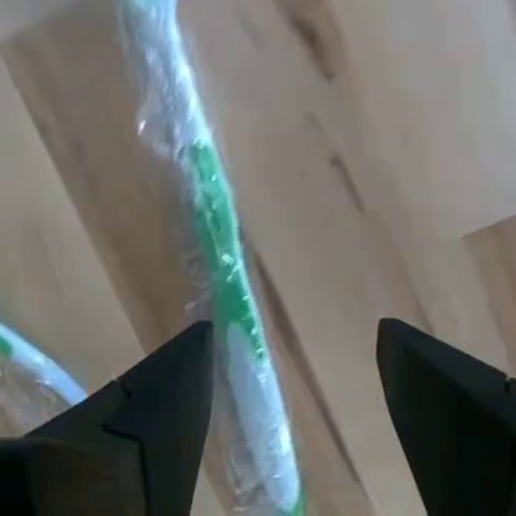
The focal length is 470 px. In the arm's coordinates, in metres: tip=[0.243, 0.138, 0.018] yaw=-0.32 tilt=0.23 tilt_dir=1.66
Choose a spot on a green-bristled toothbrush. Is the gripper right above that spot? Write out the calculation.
Green-bristled toothbrush: at (174, 123)
Going straight down, the gripper lands at: (304, 305)
Gap right in the image: about -0.037 m
Gap up in the image: about 0.052 m
Image right, in the arm's axes = (cos(yaw), sin(yaw)) = (cos(-0.32), sin(-0.32)) = (0.949, -0.315)
Image up, in the arm's axes = (-sin(yaw), cos(yaw)) = (0.315, 0.949)
Move = gap right * image right + gap up * image up = -0.037 * (0.949, -0.315) + 0.052 * (0.315, 0.949) = (-0.019, 0.061) m
New position = tip + move = (0.243, 0.138) + (-0.019, 0.061) = (0.224, 0.199) m
Length of the move = sqrt((-0.019)^2 + 0.061^2) = 0.064 m
Lined up (within 0.02 m)? 0.064 >= 0.02, so no
